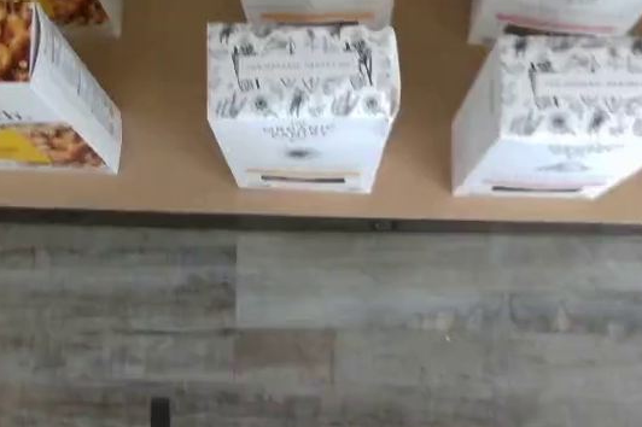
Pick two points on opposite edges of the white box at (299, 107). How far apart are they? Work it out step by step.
Real size ≈ 12.2 cm
Endpoints: (208, 107), (398, 109)
Size in the image = √((398 - 208)² + (109 - 107)²) = 190 px
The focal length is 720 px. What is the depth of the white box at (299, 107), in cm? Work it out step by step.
Distance from the camera = focal length · real size / size in the image = 720 · 12.2 / 190 = 46.2 cm
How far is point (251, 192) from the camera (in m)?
0.65
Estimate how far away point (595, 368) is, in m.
0.69
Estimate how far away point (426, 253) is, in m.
0.71
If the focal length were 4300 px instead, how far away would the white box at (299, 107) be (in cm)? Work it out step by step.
Distance from the camera = focal length · real size / size in the image = 4300 · 12.2 / 190 = 276.1 cm
